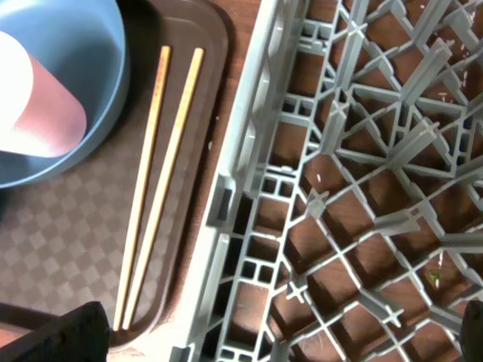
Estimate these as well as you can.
Which thirds line would the pale pink cup have to cross the centre of the frame to reach: right or left?

right

If the image were mistakenly rotated 180 degrees, which side of centre would the dark brown serving tray at (46, 266) land on, left or right?

right

